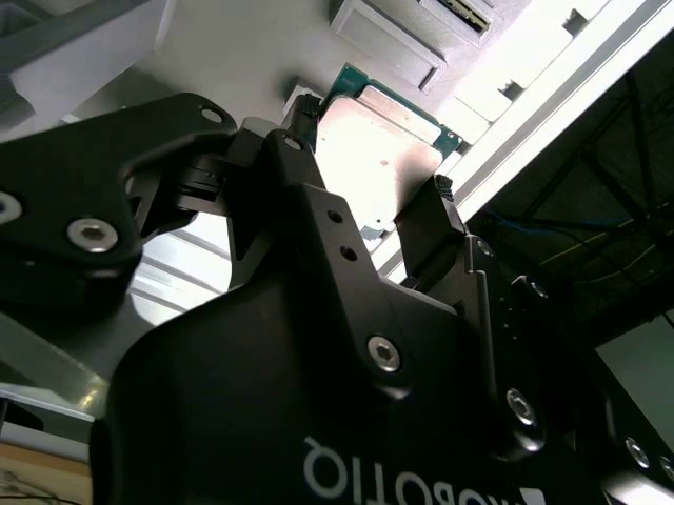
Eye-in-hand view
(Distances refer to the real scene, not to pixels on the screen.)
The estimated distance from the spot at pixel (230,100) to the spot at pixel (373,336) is 19 cm.
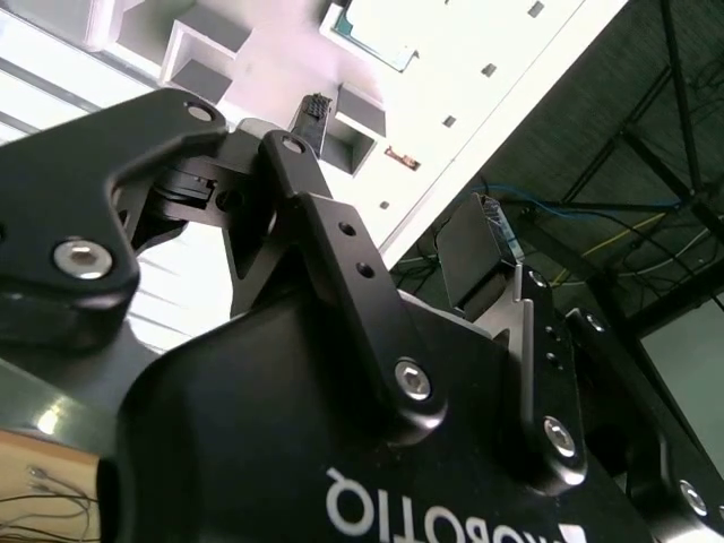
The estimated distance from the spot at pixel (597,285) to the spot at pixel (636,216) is 25 cm.
